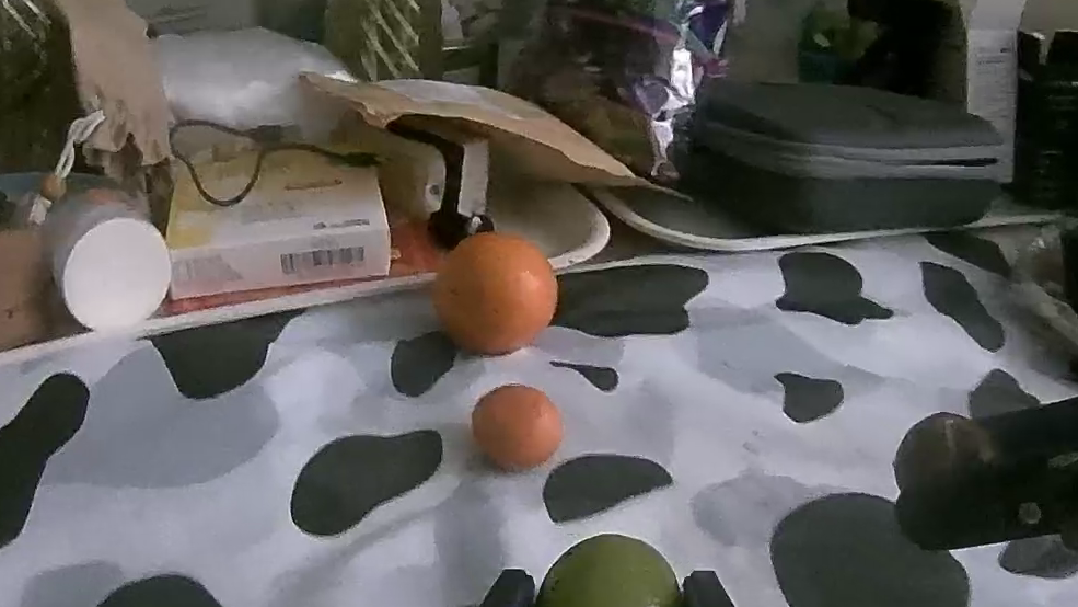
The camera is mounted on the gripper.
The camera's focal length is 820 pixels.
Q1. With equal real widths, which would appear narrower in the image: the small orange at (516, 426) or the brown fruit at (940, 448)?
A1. the small orange

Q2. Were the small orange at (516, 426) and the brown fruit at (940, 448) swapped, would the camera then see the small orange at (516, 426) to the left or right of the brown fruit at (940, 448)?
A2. right

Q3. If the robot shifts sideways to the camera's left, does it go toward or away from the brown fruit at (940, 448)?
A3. away from

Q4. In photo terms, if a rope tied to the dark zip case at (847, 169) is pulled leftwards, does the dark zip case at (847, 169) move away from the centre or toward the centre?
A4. toward the centre

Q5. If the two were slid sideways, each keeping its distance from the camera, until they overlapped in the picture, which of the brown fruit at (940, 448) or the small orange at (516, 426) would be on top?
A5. the brown fruit

